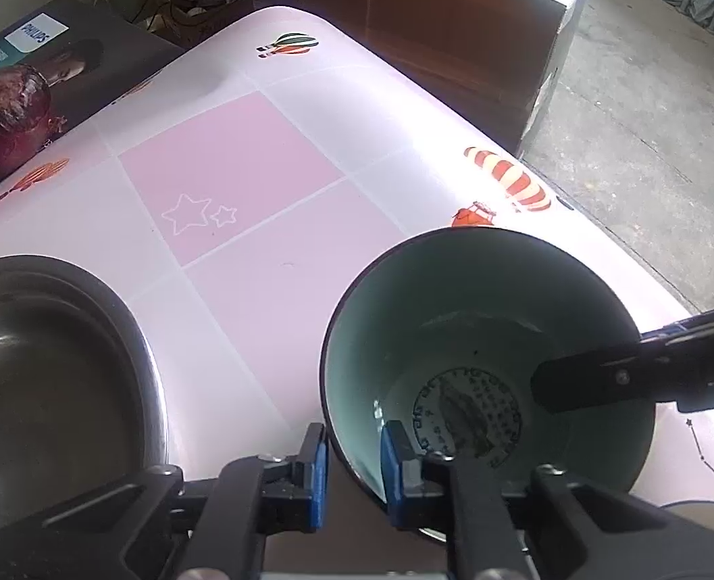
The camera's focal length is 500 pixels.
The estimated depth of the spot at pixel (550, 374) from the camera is 6 in.
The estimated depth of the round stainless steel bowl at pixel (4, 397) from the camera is 7 in.
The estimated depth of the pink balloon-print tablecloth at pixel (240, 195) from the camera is 10 in.
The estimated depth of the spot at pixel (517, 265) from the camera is 7 in.
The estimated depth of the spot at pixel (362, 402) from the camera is 7 in.
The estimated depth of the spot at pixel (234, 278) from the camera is 9 in.
